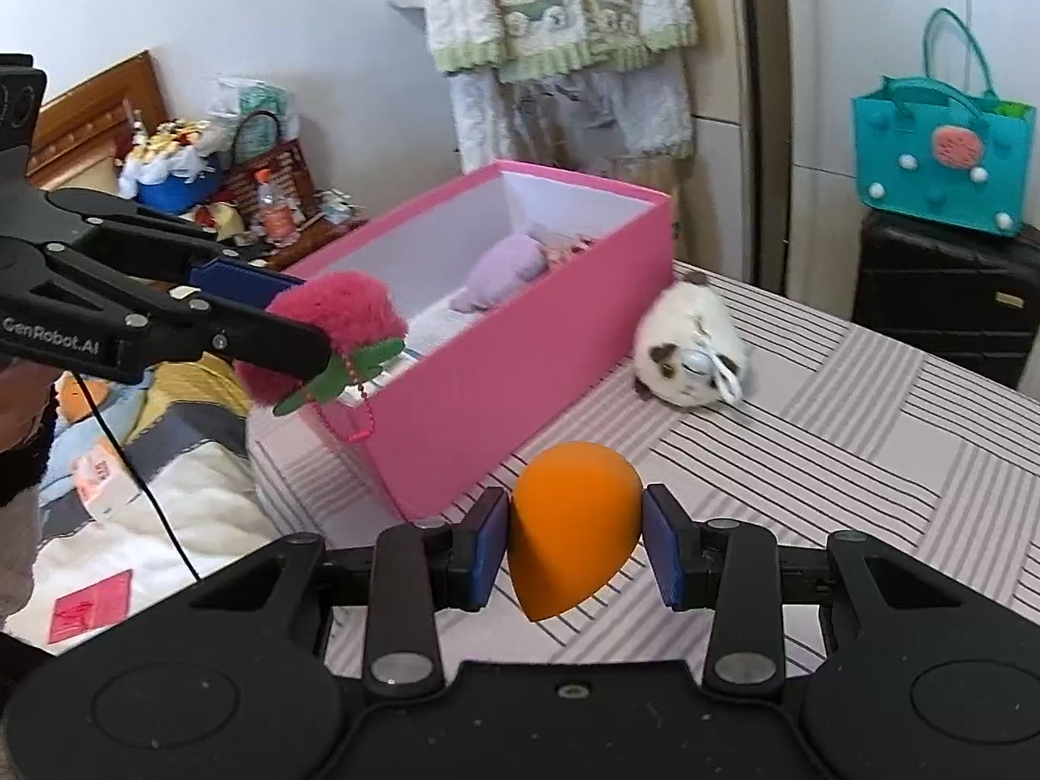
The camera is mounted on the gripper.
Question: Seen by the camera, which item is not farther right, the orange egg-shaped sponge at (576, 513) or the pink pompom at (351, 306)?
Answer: the pink pompom

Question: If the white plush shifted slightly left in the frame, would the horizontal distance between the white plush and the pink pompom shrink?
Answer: yes

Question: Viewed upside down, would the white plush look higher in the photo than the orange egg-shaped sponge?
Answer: no

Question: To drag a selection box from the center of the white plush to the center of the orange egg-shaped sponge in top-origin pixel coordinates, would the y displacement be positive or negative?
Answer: positive

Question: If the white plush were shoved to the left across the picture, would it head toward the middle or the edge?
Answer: the middle

